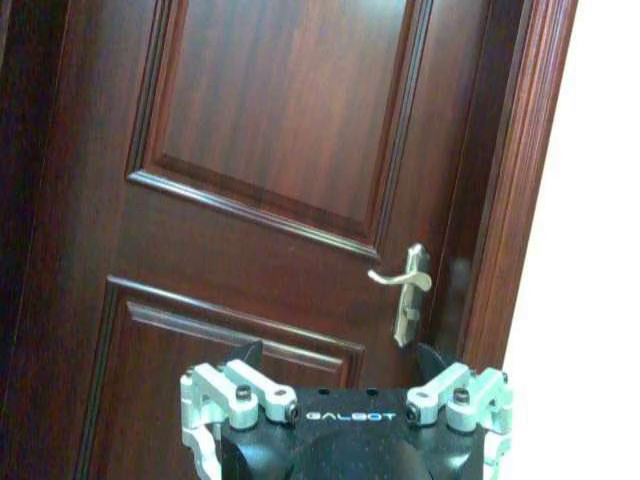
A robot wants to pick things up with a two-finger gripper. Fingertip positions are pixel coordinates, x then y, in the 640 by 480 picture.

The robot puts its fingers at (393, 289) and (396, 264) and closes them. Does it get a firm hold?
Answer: Yes

